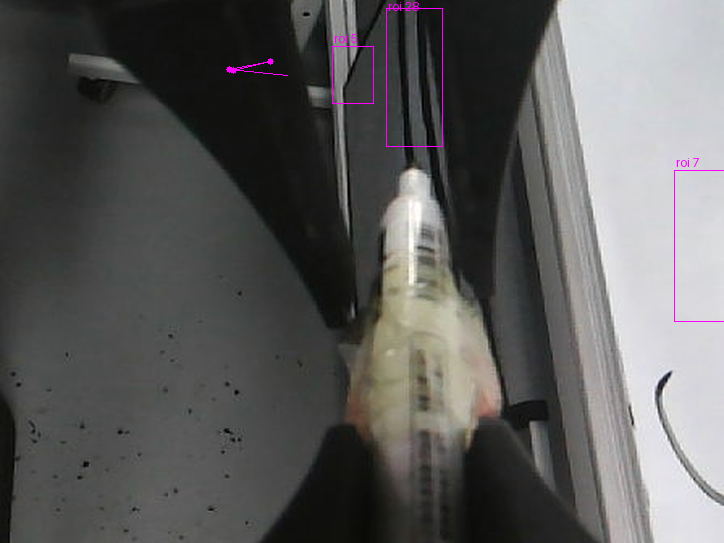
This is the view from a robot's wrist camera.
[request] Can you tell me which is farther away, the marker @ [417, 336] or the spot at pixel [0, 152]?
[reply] the spot at pixel [0, 152]
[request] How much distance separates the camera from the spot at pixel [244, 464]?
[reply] 42.2 in
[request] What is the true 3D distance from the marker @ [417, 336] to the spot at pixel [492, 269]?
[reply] 1.0 in
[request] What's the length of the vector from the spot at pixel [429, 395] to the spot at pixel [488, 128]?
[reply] 1.7 in
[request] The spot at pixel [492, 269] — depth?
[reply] 5.6 in
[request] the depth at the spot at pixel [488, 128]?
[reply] 4.9 in
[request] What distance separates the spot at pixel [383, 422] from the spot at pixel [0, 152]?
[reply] 44.6 in
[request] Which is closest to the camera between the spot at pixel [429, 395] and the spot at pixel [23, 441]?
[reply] the spot at pixel [429, 395]
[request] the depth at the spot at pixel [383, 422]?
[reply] 4.3 in
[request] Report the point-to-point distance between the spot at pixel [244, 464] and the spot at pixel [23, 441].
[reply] 10.6 in
